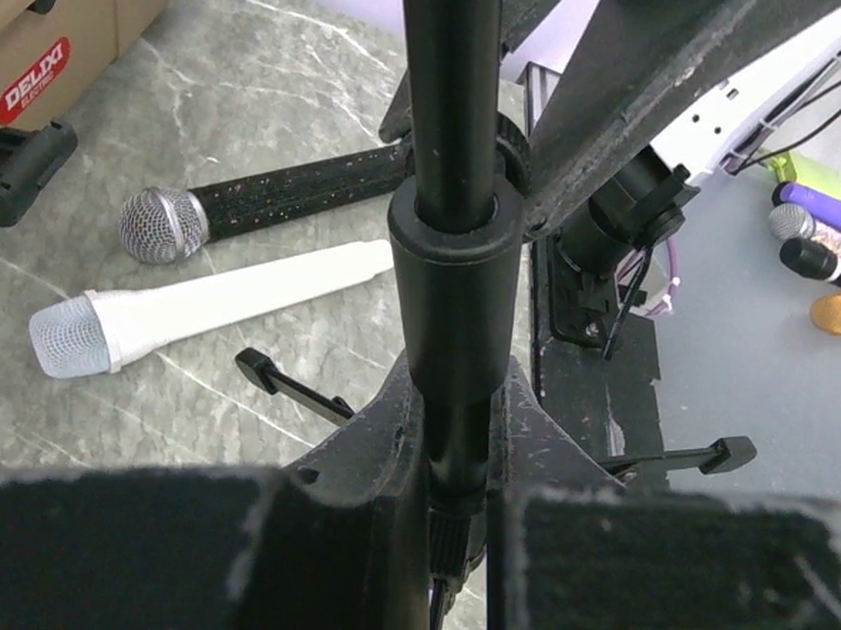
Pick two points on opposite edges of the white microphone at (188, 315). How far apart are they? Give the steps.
Actual span ≈ 20.2 cm
Edge pixels: (33, 344), (353, 285)
Span in pixels = √((353 - 33)² + (344 - 285)²) = 325 px
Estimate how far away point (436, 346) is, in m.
0.093
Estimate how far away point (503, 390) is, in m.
0.114
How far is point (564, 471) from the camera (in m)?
0.081
